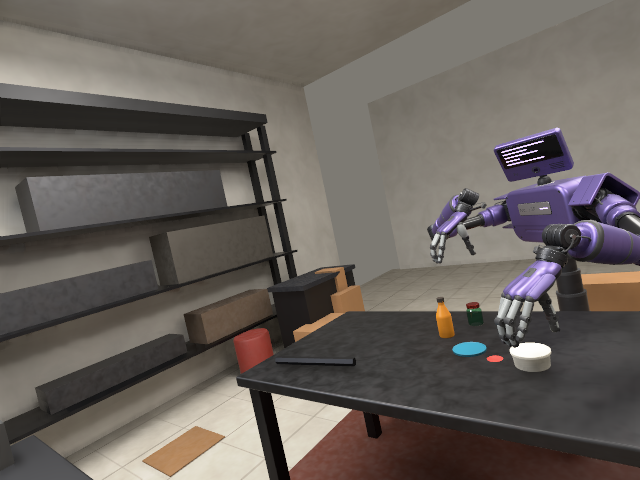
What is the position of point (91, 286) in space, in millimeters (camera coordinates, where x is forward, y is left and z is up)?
(3002, 1846, -376)

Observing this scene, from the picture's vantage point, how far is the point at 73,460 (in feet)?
9.54

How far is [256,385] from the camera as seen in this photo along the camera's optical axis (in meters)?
1.64

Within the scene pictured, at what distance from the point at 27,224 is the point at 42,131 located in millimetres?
843

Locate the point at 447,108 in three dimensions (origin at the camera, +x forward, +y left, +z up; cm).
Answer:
(687.3, -235.9, 243.3)

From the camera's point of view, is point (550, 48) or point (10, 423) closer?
point (10, 423)

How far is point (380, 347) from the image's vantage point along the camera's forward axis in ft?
5.63

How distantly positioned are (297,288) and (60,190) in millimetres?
2162

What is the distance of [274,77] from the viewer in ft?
17.44

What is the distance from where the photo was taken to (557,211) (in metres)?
1.94

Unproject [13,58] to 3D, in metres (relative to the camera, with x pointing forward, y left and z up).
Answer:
(3.036, 2.505, 1.483)

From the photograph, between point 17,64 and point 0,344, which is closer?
point 0,344

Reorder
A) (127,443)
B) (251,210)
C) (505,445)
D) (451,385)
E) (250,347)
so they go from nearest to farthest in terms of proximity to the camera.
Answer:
(451,385)
(505,445)
(127,443)
(250,347)
(251,210)

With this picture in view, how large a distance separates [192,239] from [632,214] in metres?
3.30

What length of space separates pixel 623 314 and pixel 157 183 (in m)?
3.45

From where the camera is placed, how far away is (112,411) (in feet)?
10.75

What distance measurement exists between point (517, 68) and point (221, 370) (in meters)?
6.39

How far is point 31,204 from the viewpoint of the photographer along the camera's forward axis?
8.909ft

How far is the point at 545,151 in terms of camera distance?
1.96 meters

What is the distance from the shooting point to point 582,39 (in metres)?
5.53

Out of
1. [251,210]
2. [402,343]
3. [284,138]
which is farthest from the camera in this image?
[284,138]

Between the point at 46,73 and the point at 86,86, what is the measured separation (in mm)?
307
